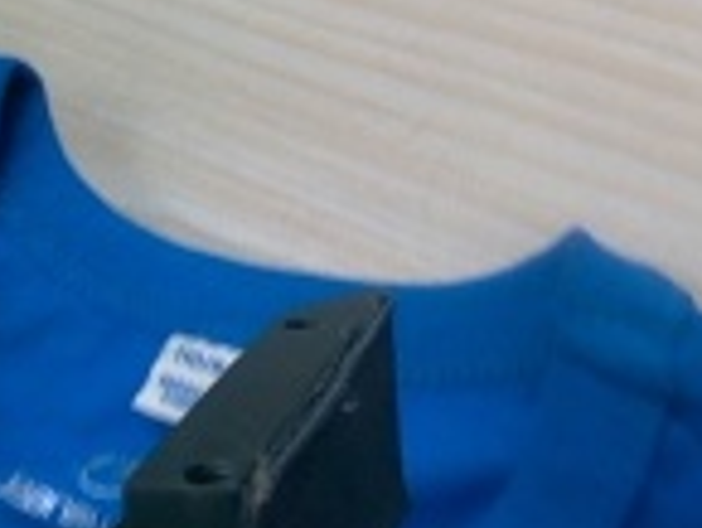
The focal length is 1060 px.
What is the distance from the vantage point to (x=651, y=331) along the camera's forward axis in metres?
0.15

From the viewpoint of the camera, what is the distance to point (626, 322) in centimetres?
14.8

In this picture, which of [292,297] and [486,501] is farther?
[292,297]

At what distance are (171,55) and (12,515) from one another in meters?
0.11

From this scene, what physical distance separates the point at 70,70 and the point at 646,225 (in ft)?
0.42

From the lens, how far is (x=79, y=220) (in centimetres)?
19.5

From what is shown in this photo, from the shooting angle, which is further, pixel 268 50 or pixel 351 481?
pixel 268 50

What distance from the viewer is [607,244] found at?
0.18 metres

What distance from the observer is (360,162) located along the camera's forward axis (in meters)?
0.20

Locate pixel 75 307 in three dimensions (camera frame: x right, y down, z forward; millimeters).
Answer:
(-43, 7, 188)

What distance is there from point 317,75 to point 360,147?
2.4 cm

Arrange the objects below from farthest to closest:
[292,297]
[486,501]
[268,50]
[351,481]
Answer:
[268,50]
[292,297]
[486,501]
[351,481]

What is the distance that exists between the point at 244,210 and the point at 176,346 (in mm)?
34

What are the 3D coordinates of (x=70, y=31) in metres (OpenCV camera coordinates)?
(-0.058, -0.050, 0.248)

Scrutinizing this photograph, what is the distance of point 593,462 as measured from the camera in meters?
0.14

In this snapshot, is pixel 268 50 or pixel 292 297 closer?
pixel 292 297

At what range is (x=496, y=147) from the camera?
19.7 cm

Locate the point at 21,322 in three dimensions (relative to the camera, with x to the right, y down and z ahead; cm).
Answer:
(-5.2, 1.0, 18.9)

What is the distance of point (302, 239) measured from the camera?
19.6 centimetres

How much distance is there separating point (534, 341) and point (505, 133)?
55 mm

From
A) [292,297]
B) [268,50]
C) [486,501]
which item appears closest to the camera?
[486,501]

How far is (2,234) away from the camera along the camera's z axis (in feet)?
0.64
